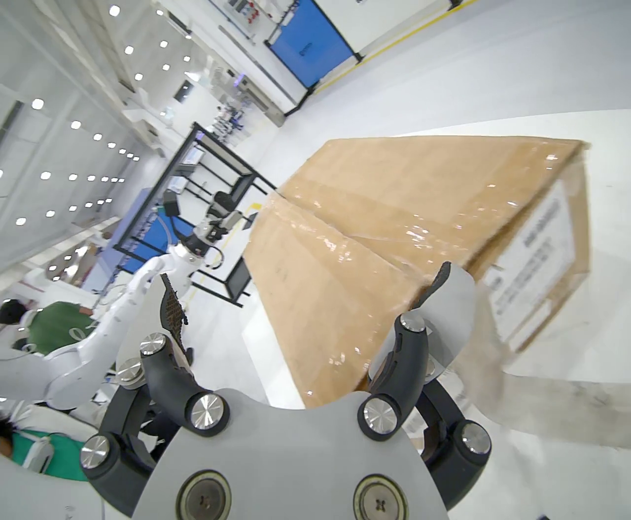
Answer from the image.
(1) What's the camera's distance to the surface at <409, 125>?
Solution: The depth is 1.61 metres.
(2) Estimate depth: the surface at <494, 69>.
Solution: About 1.23 metres from the camera.
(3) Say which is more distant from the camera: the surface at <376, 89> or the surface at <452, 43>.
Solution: The surface at <376, 89> is further.
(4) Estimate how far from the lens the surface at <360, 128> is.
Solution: The surface at <360, 128> sits about 2.14 metres away.
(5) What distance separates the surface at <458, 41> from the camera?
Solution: 1.61 metres, roughly.
